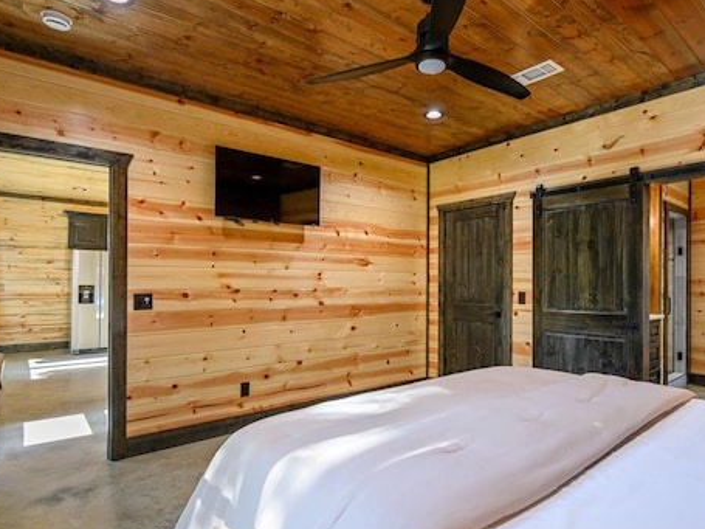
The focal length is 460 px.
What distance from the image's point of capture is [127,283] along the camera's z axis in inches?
131

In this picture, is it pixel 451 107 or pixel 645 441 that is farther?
pixel 451 107

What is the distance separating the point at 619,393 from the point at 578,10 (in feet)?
6.59

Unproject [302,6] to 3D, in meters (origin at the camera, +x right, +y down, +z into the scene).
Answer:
(-0.26, -1.37, 2.53)

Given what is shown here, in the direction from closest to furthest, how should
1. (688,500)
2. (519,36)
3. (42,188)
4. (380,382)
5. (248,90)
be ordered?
(688,500), (519,36), (248,90), (380,382), (42,188)

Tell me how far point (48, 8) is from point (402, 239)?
3446 mm

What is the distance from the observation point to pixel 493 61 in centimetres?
307

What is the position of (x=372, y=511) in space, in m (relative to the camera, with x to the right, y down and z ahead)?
(0.05, 0.56, 1.02)

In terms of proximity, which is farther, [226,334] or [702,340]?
[702,340]

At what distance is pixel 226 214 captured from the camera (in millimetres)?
3757

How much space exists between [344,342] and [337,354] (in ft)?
0.48

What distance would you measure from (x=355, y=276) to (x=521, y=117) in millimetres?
2131

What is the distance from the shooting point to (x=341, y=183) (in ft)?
15.0

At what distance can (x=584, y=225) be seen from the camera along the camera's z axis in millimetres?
3788

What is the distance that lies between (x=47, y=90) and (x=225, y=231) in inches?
56.7

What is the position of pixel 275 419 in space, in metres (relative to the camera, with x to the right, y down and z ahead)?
(-0.29, 0.58, 1.72)

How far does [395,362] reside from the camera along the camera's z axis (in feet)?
16.3

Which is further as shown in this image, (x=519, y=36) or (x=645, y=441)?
(x=519, y=36)

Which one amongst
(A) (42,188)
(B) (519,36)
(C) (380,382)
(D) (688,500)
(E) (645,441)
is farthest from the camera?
(A) (42,188)

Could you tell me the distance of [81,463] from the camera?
3.24 meters

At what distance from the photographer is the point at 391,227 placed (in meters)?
4.96

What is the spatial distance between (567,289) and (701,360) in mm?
2675

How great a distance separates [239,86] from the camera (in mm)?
3580
